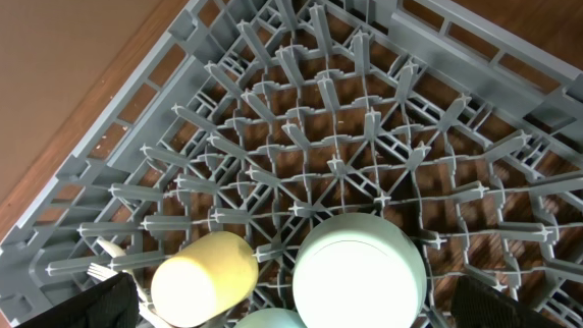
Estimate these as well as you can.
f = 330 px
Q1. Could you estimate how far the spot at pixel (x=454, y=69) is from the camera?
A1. 13.3in.

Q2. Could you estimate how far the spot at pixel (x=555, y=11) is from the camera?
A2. 13.8in.

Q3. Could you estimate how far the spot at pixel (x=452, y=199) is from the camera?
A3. 13.0in.

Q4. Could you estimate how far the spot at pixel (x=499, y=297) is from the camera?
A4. 3.0in.

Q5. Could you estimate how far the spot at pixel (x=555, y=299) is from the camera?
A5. 11.8in.

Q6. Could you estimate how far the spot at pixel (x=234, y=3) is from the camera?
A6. 15.1in.

